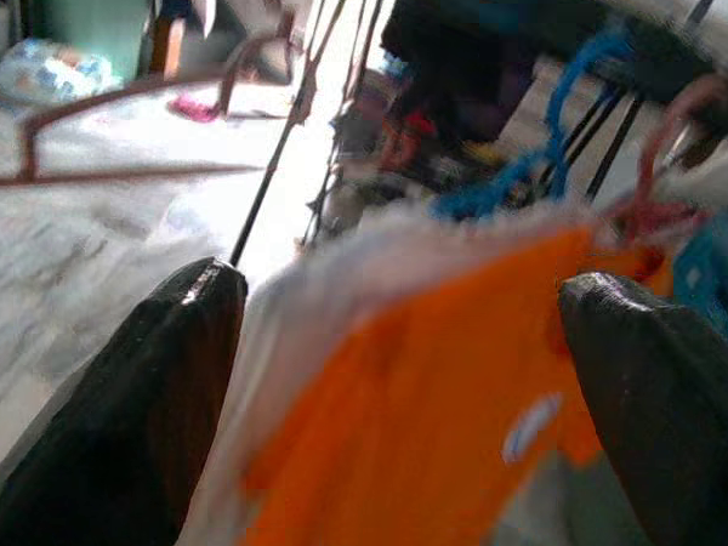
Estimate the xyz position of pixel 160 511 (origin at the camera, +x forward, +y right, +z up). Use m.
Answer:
(0.067, -0.028, -0.033)

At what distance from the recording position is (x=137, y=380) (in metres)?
0.062

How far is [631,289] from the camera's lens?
8.8cm

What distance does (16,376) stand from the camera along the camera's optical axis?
3.002ft

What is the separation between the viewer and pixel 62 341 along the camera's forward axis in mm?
996

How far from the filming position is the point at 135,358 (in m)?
0.064

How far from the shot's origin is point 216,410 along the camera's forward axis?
89 mm

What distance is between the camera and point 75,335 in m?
1.015

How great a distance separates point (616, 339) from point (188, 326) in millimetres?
67

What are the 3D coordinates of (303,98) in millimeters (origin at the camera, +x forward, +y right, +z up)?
(869, -107, 309)

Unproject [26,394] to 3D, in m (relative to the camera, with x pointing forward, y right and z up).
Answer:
(0.895, -0.618, -0.223)

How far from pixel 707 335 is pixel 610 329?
0.046ft

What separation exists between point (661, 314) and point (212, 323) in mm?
71

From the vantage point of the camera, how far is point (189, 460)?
2.99 inches

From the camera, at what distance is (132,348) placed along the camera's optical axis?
0.066 metres
